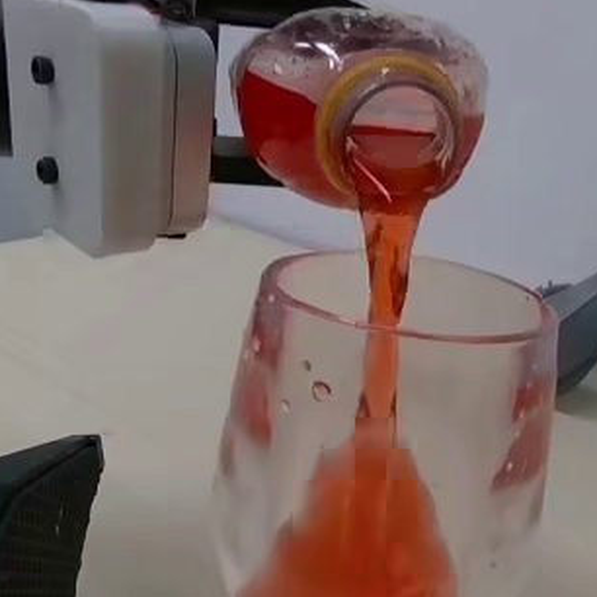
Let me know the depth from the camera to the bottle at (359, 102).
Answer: 15.1 cm.
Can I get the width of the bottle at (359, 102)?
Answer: 5.3 cm.
